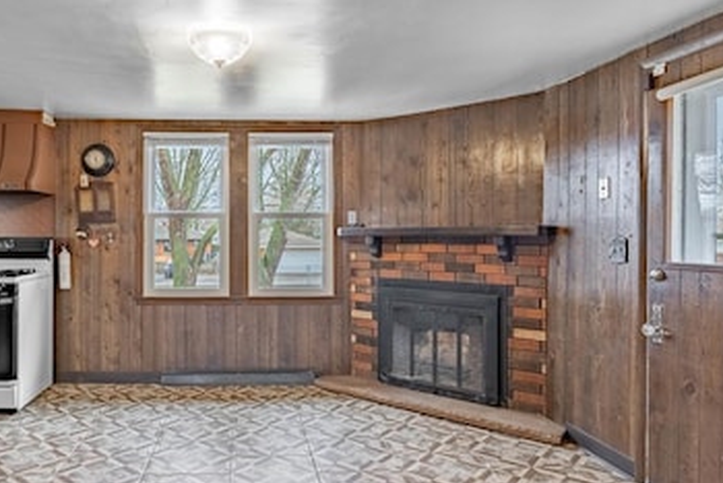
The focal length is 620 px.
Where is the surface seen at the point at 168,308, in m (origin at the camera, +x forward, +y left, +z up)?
(5.10, 1.66, -0.57)

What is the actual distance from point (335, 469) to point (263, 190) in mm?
2603

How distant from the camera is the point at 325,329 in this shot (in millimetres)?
5377

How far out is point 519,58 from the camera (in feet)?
11.9

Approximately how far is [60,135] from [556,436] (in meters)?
4.32

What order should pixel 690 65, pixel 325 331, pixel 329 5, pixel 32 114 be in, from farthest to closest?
pixel 325 331, pixel 32 114, pixel 690 65, pixel 329 5

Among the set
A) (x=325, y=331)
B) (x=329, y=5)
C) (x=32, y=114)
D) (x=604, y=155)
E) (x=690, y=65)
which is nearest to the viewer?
(x=329, y=5)

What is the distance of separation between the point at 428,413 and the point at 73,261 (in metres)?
3.09

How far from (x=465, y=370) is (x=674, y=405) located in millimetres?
1712

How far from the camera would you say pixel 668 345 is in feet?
10.9

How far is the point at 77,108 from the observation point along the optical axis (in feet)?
14.7

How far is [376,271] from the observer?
524cm

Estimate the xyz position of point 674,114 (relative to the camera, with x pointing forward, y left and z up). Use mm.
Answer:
(3276, -1457, 612)

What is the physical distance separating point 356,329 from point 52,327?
2566 mm

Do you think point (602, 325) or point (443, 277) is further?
point (443, 277)

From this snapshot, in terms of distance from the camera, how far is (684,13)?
2954 mm

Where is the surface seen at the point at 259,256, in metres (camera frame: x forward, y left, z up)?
(5.30, 0.91, -0.13)

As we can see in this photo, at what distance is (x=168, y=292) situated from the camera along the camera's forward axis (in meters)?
5.13

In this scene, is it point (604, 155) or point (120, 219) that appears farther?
point (120, 219)

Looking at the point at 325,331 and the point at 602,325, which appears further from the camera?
the point at 325,331

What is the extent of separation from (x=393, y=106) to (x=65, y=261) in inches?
116

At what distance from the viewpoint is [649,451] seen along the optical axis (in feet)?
11.3

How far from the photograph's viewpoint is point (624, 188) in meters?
3.61
